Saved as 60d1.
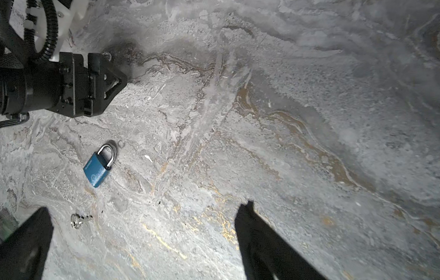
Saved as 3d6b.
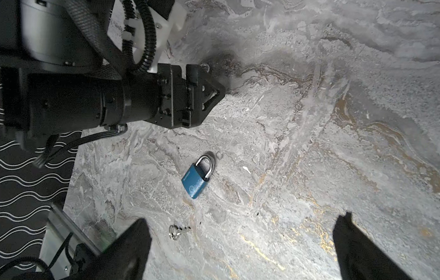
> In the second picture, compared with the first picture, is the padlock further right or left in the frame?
right
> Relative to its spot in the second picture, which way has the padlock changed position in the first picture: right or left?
left
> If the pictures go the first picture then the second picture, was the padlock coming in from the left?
yes
